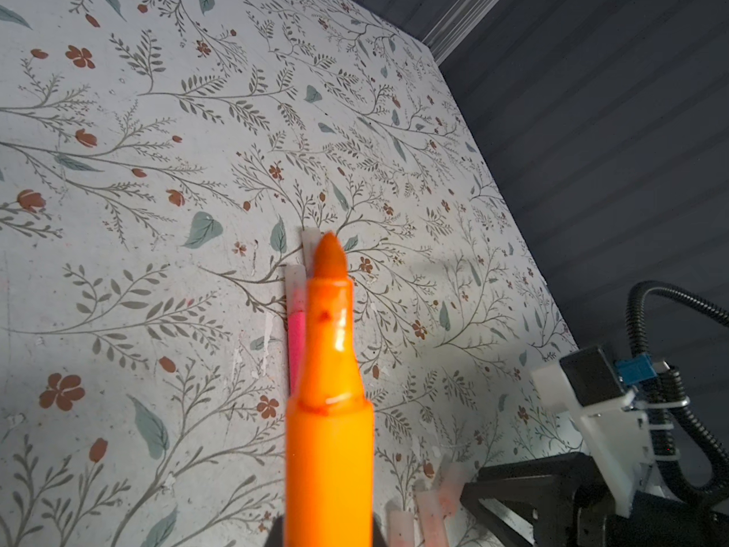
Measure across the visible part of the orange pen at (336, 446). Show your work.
True size ≈ 1.4 cm
Opposite edges: (286, 446), (373, 447)
Size in pixels = √((373 − 286)² + (447 − 446)²) = 87 px
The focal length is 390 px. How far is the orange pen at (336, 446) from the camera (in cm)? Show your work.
Depth = focal length × true size / size in pixels = 390 × 1.4 / 87 = 6.3 cm
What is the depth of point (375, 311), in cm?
33.0
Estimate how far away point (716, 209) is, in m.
0.51
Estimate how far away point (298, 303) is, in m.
0.27
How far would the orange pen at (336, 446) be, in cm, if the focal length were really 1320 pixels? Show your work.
Depth = focal length × true size / size in pixels = 1320 × 1.4 / 87 = 21.2 cm
